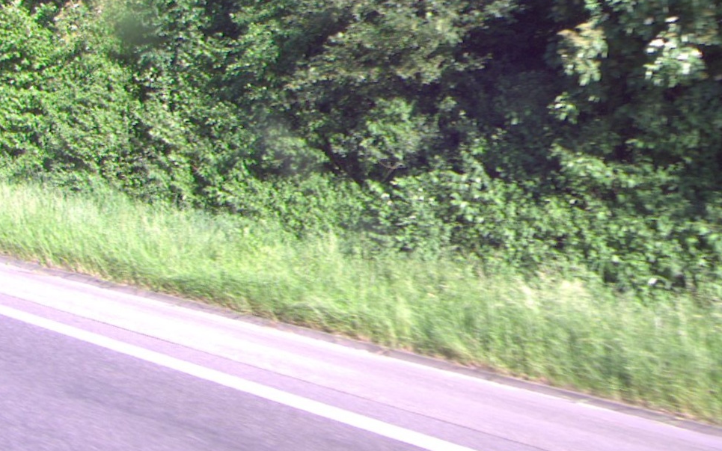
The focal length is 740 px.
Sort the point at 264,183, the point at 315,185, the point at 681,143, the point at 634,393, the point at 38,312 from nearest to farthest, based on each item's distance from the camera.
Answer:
the point at 634,393
the point at 38,312
the point at 681,143
the point at 315,185
the point at 264,183

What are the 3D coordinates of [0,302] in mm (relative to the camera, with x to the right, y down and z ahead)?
(-4539, 953, 10020)

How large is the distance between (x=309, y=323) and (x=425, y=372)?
7.89 feet

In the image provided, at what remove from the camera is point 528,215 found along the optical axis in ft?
39.6

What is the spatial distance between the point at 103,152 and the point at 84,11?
17.6 feet

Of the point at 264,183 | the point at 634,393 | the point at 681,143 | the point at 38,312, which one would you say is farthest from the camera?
the point at 264,183

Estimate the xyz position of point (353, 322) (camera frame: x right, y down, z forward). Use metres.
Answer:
(-0.09, 1.26, 9.96)

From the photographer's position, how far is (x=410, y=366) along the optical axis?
883 cm

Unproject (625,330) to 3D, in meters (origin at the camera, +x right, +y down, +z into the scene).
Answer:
(3.06, 1.17, 8.23)

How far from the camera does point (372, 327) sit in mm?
9799

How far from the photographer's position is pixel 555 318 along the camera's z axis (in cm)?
858

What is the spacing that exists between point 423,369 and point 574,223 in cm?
429

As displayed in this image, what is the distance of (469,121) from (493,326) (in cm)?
593

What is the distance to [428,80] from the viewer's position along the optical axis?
13614mm

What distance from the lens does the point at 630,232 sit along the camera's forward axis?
11127 millimetres

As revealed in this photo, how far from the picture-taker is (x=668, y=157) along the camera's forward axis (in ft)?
36.9

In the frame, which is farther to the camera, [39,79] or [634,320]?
[39,79]

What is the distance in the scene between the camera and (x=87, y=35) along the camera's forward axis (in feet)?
67.2

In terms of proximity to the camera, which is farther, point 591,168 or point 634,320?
point 591,168

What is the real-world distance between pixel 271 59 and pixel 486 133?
540 centimetres

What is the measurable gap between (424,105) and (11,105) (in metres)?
14.3

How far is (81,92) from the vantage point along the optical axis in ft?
70.2

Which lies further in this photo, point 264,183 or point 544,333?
point 264,183
